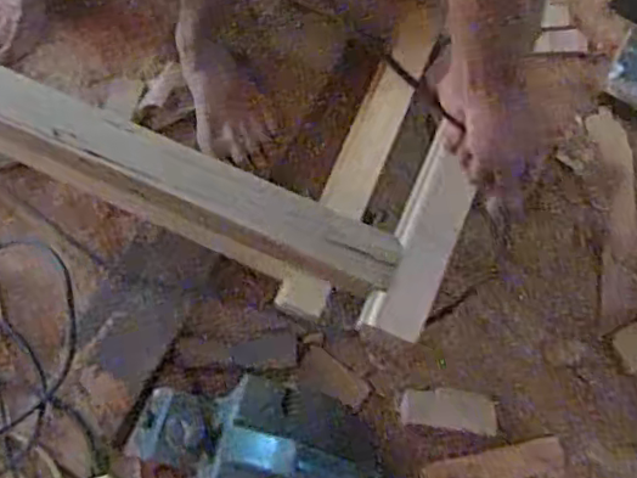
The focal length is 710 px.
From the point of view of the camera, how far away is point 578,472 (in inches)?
34.70

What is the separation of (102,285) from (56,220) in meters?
0.106

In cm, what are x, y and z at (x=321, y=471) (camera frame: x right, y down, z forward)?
(0.2, 26.5, 84.8)

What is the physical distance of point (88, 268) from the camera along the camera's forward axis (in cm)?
86.4

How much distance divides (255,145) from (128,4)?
29.9cm

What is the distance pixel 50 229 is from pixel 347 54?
1.412 ft

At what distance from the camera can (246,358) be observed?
0.849 m

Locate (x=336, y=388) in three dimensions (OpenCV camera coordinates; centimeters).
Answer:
(1.9, 17.7, 87.7)

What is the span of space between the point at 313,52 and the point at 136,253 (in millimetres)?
332

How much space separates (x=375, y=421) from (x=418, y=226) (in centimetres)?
31.6

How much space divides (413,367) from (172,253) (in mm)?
336

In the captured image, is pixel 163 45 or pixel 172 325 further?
pixel 163 45

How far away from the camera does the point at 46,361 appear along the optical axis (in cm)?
83.7

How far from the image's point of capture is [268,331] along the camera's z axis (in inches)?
33.99

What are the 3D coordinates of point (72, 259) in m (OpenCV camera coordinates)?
(-0.306, 0.023, 0.867)

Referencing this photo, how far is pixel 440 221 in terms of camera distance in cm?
65.9

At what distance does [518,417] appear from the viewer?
0.902m

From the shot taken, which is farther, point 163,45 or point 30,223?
point 163,45

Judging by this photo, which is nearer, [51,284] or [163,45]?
[51,284]

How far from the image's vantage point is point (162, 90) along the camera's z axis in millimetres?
935

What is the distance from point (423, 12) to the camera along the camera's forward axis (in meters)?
0.806
